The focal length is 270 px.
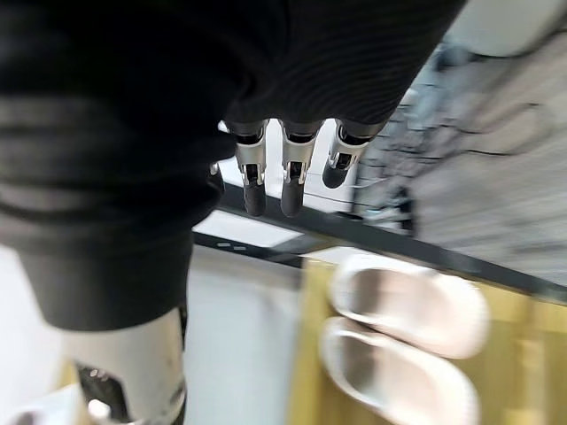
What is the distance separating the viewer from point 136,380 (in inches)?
2.50

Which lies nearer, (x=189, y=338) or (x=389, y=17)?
(x=389, y=17)

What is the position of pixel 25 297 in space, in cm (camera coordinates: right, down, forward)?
(-38.4, 11.7, 40.5)

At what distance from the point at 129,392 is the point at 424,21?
0.316 feet

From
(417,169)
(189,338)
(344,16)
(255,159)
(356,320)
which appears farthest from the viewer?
(417,169)

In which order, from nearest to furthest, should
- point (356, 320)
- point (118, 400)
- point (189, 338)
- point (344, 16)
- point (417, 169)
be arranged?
point (344, 16) → point (118, 400) → point (356, 320) → point (189, 338) → point (417, 169)

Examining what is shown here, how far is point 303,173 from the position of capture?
0.472 ft

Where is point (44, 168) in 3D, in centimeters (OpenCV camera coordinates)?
(-3.7, -0.8, 4.2)

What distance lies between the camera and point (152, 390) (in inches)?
2.61

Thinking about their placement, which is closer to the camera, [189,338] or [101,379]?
[101,379]

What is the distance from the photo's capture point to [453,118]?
2.769 ft

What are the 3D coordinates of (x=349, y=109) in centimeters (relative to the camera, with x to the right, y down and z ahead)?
(1.8, -2.8, 6.7)

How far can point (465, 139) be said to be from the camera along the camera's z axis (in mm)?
792

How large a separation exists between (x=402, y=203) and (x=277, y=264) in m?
0.634

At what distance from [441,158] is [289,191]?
88.1 cm

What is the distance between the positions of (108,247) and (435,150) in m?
1.025

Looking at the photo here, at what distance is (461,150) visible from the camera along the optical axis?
2.611 ft

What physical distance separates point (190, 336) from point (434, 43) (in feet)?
1.646

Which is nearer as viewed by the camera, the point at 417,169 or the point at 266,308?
the point at 266,308

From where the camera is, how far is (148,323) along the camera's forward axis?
6.0 cm

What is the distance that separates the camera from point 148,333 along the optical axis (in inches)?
2.39

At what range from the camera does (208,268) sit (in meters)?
0.493
